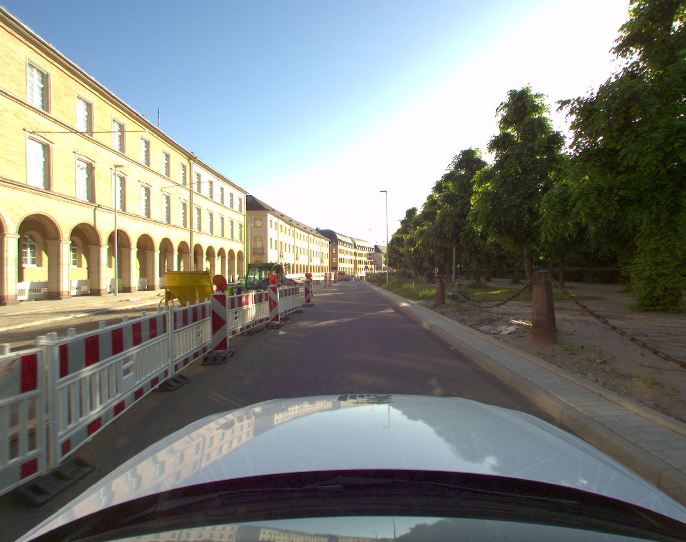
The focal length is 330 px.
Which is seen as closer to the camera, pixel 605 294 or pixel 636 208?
pixel 636 208

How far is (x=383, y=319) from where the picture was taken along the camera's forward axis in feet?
33.8

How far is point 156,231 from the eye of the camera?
29196 mm

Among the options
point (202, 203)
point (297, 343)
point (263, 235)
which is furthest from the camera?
point (263, 235)

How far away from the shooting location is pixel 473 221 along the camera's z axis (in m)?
18.1

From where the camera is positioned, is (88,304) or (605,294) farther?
(88,304)

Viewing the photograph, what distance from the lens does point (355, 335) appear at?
25.8 ft

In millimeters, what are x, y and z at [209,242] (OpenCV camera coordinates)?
(-15495, -3337, 39619)

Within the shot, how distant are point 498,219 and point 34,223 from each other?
27.4 metres

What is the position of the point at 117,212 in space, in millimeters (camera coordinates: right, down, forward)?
(-15903, -4075, 24316)

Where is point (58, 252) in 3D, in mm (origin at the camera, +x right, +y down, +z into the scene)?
(-16096, -1041, 19653)

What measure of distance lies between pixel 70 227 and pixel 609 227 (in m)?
30.7

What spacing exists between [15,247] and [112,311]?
5.54m

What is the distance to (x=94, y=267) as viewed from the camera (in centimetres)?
2263

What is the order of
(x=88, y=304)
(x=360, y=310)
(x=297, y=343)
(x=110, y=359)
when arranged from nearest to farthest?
(x=110, y=359) < (x=297, y=343) < (x=360, y=310) < (x=88, y=304)

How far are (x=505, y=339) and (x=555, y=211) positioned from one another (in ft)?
23.3

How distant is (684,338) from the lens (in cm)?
556

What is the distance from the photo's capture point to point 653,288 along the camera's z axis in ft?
30.8

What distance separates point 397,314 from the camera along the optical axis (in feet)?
37.0

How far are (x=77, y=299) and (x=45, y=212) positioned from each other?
5065 millimetres

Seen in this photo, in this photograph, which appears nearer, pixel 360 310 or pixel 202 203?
pixel 360 310

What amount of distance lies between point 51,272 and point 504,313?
27.4 metres

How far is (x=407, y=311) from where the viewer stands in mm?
11551
